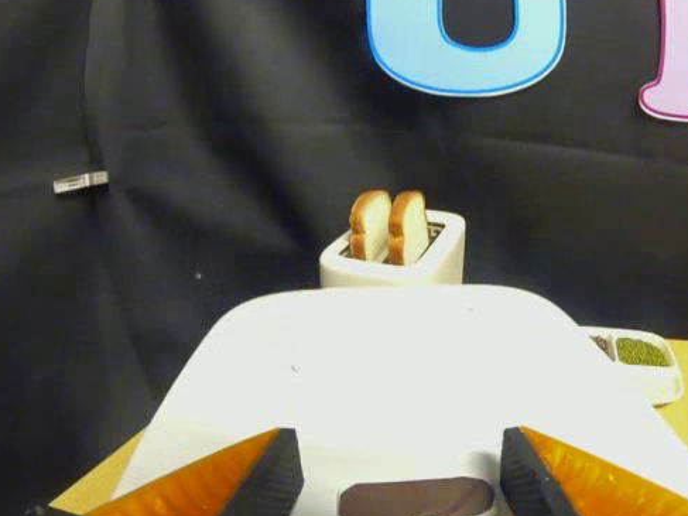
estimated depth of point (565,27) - 47.8 cm.
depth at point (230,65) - 66.2 cm.
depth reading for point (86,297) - 75.8 cm.
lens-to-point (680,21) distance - 40.1 cm.
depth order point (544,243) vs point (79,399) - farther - Point (79,399).
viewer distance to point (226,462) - 13.0 cm.
